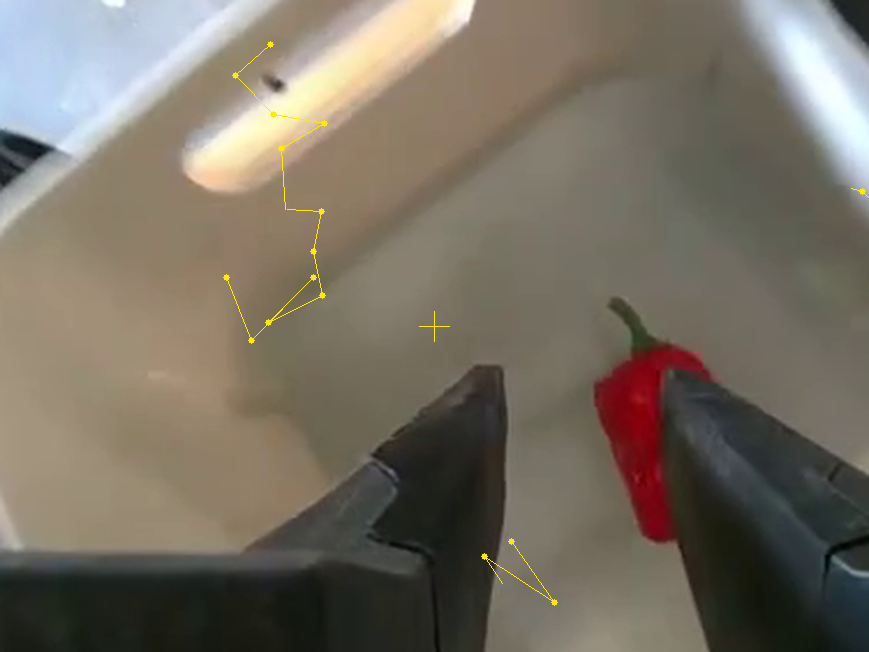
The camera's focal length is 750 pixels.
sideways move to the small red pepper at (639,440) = 12 millimeters to the right
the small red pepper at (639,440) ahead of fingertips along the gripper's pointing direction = 29 millimeters
